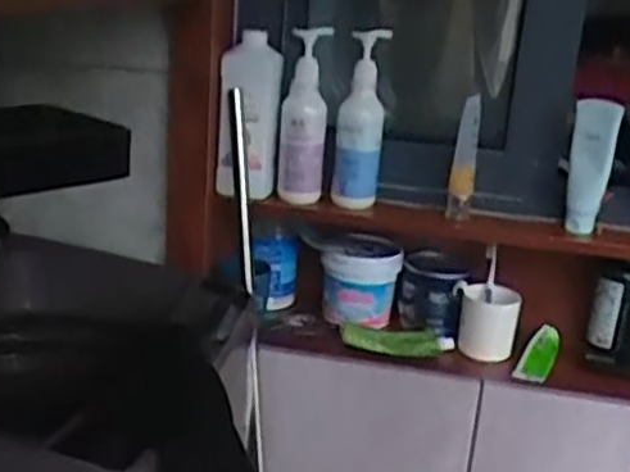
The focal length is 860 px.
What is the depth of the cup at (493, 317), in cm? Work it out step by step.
Edges: (484, 283), (484, 362)
True size ≈ 12.0 cm
Size in pixels = 362 - 283 = 79 px
Distance from the camera = focal length × true size / size in pixels = 860 × 12.0 / 79 = 130.6 cm
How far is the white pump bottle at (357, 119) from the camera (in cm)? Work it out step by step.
Edges: (371, 29), (351, 210)
True size ≈ 25.5 cm
Size in pixels = √((371 - 351)² + (210 - 29)²) = 182 px
Distance from the camera = focal length × true size / size in pixels = 860 × 25.5 / 182 = 120.5 cm
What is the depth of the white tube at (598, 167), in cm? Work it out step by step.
Edges: (602, 97), (574, 235)
True size ≈ 18.9 cm
Size in pixels = √((602 - 574)² + (235 - 97)²) = 141 px
Distance from the camera = focal length × true size / size in pixels = 860 × 18.9 / 141 = 115.3 cm
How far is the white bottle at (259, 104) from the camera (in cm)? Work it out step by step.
Edges: (264, 30), (252, 199)
True size ≈ 24.4 cm
Size in pixels = √((264 - 252)² + (199 - 30)²) = 169 px
Distance from the camera = focal length × true size / size in pixels = 860 × 24.4 / 169 = 124.2 cm
